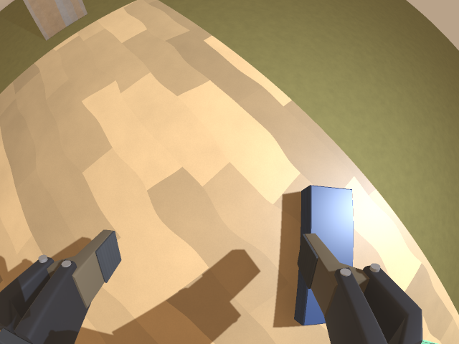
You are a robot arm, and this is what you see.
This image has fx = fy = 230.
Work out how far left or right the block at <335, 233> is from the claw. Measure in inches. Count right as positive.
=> 3.2
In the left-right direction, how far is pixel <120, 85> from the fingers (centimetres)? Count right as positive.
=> -8.2
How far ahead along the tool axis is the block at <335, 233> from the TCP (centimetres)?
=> 1.7
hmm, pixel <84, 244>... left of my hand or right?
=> left
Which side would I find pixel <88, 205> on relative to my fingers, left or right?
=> left
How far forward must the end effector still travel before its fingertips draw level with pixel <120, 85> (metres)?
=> 0.090
